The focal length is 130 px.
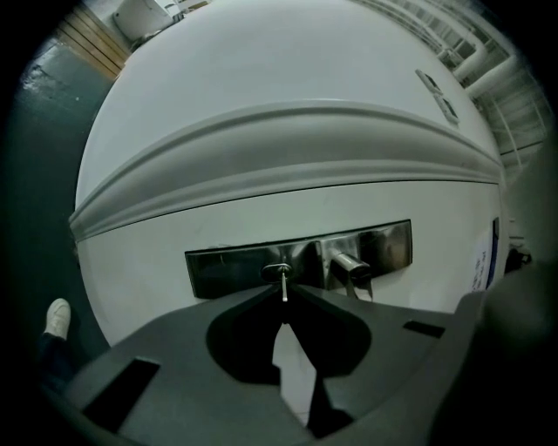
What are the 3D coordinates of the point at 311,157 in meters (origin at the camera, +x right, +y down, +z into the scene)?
(0.037, -0.078, 0.147)

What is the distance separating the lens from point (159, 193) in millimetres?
155

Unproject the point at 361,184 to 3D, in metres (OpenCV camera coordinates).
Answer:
(0.106, -0.050, 0.156)

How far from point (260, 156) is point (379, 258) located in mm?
198

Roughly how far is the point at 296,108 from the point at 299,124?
0.073ft

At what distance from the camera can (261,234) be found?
0.16m

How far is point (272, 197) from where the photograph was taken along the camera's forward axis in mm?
159

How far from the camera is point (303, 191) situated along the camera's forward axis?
158mm

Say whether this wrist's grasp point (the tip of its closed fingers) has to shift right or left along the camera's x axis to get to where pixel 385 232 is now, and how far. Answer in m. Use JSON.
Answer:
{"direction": "right", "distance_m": 0.129}

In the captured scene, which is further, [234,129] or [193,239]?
[193,239]

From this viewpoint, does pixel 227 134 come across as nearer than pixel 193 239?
Yes

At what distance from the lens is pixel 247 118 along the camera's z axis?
130mm

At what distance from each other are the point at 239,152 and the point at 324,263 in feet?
0.54

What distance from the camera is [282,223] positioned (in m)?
0.16

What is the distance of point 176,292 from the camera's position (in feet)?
0.53

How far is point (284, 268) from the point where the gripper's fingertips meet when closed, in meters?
0.04

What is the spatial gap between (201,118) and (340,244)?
0.780 feet

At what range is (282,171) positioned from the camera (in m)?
0.15

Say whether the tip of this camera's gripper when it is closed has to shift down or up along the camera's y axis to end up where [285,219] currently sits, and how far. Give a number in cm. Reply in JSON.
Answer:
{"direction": "up", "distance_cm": 5.6}

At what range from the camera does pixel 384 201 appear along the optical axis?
0.15 metres

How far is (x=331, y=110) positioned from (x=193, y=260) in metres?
0.26

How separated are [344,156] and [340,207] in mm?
66

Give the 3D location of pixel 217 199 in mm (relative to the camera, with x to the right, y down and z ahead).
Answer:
(-83, -30, 161)

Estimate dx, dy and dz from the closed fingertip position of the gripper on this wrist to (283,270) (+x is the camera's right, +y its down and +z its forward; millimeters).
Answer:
(-5, 4, 40)
